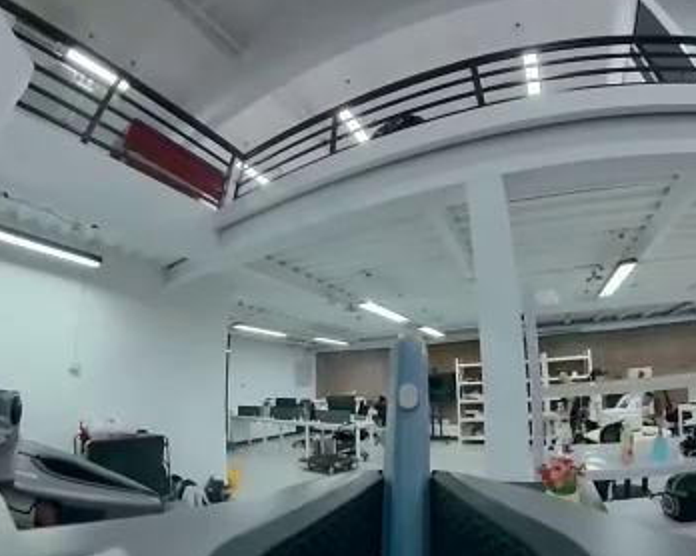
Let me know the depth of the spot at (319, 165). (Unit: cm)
214.2 centimetres or so.
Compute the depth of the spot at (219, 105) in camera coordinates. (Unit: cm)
The depth is 404.6 centimetres.
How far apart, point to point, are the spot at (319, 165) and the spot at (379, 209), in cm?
Somewhere around 58.4 centimetres.
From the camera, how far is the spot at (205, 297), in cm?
About 398.5 centimetres.
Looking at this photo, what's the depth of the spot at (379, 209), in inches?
I'd say 75.1 inches.
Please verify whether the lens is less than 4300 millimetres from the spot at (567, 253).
Yes.
